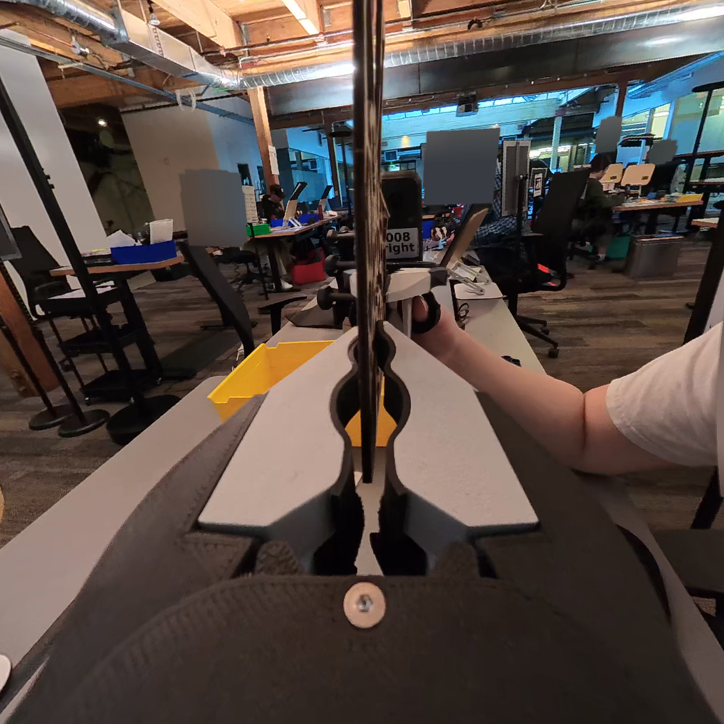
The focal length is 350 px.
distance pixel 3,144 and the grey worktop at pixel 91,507 About 5.63 metres
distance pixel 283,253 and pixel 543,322 About 3.36 metres
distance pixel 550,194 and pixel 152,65 About 4.79 metres
